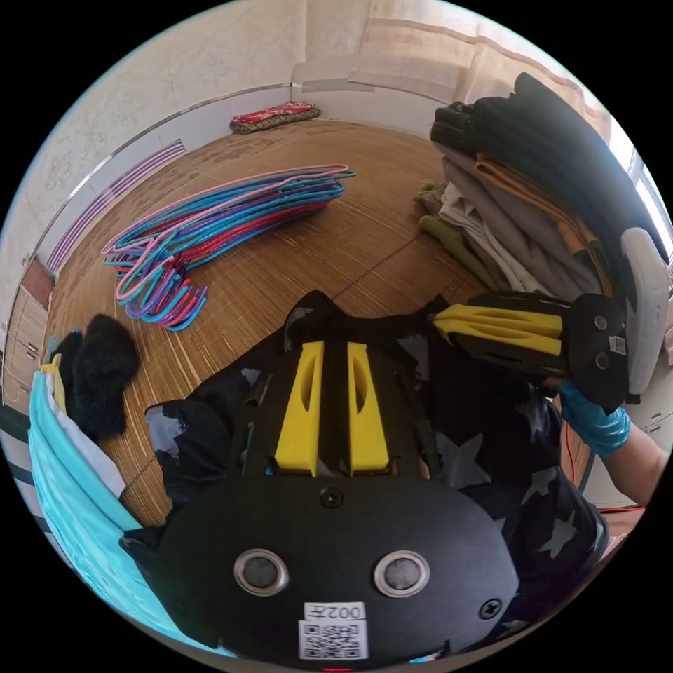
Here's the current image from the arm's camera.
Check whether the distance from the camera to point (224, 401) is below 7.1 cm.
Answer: No
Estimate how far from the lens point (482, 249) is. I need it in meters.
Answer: 0.222 m
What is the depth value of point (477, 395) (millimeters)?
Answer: 166 mm
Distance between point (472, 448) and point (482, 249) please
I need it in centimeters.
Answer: 25.7 cm
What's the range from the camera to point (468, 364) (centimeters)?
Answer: 17.8 cm
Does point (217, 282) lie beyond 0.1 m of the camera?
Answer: Yes
